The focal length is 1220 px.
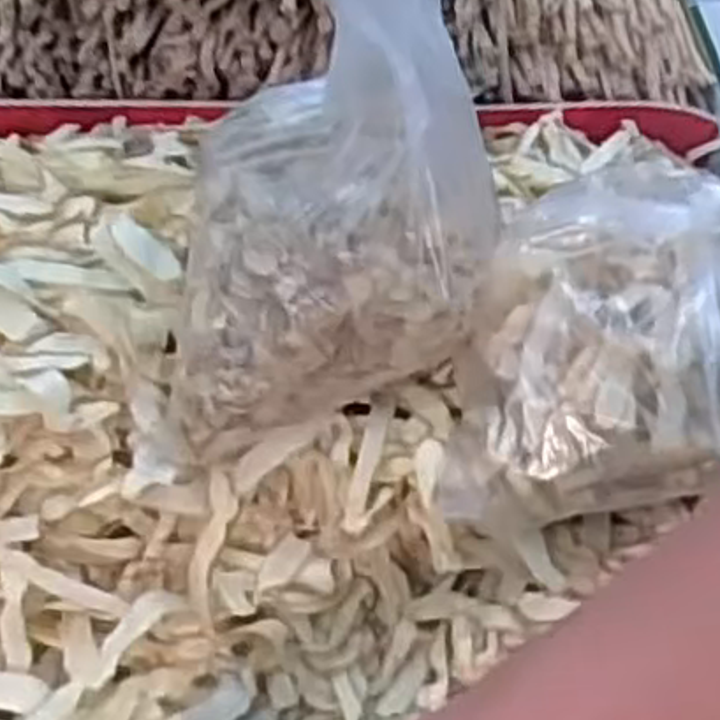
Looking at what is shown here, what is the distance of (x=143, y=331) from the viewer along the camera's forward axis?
1.824 feet

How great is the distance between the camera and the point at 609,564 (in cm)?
54.5

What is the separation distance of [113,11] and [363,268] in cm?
36.3

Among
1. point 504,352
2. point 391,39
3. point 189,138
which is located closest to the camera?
point 391,39

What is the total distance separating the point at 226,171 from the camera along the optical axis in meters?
0.518

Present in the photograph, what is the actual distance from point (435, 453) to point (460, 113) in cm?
15.0

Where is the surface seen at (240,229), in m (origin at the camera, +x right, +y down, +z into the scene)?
(-0.049, -0.053, 0.499)

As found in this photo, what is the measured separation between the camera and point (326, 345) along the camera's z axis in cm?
49.5

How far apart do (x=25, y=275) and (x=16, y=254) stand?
0.59 inches

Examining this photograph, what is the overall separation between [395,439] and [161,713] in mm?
154

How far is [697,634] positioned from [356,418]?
0.230 meters

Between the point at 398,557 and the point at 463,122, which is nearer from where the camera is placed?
the point at 463,122

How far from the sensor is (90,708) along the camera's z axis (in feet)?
1.760

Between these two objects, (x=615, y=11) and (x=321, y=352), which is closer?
(x=321, y=352)

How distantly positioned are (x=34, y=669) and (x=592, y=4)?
539 millimetres

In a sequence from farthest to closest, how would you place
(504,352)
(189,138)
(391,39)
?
(189,138) > (504,352) > (391,39)

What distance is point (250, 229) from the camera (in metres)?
0.496

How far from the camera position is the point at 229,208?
1.655ft

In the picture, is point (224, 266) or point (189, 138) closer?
point (224, 266)

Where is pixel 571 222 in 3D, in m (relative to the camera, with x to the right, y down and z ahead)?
(0.092, -0.060, 0.525)

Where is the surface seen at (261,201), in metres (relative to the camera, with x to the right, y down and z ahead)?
(-0.041, -0.065, 0.501)

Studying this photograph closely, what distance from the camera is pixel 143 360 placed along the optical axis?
0.555m

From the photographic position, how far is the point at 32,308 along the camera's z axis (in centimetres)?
57.3
